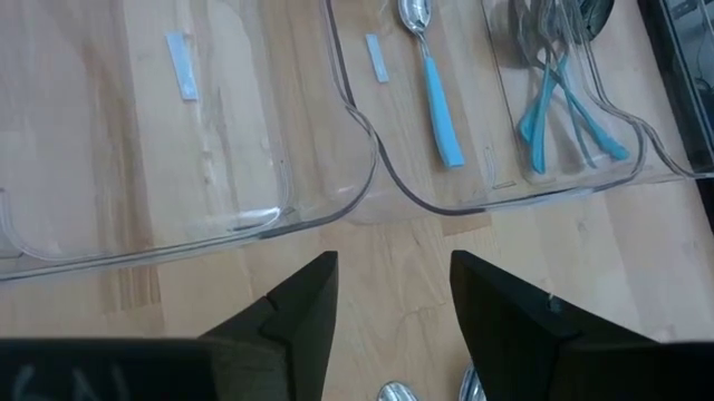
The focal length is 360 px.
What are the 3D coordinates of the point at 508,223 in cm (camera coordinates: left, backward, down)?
(-11.8, -28.8, 1.7)

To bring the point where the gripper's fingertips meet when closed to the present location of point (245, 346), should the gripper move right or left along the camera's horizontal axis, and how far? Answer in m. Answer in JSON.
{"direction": "left", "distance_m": 0.024}

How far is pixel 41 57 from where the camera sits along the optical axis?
0.191 meters

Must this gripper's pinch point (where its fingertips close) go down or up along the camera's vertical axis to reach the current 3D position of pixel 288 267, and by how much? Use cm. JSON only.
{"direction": "down", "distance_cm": 2.1}

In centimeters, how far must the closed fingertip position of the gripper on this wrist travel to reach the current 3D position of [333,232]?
12.7

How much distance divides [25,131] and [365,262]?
19.8 cm

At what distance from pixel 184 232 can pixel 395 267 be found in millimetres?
132

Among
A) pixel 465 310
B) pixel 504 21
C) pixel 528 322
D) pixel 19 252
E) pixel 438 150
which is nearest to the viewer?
pixel 528 322

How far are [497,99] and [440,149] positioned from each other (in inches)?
3.18

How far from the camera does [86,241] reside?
7.23 inches

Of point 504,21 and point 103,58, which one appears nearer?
point 103,58

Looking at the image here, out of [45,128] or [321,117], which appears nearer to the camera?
[45,128]

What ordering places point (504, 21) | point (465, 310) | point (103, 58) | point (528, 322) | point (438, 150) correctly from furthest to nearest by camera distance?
point (504, 21) > point (438, 150) > point (103, 58) > point (465, 310) > point (528, 322)

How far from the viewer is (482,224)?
0.278 meters

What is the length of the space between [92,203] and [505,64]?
1.075ft

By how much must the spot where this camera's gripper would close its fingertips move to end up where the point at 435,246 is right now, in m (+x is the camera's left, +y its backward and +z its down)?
(-0.044, -0.150, 0.014)

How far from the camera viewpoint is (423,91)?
28.2 centimetres

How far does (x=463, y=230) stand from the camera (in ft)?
0.888

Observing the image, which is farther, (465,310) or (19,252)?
(19,252)

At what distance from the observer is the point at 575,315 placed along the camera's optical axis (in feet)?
0.215

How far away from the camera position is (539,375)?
0.207 feet

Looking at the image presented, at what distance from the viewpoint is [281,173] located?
0.747 ft

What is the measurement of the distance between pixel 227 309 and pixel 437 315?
138 mm

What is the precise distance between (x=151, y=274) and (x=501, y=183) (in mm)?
254

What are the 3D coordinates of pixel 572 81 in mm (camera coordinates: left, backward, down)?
(-208, -350, -118)

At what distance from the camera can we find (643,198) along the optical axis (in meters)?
0.359

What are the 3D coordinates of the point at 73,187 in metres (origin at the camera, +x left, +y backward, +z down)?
(0.149, -0.186, -0.008)
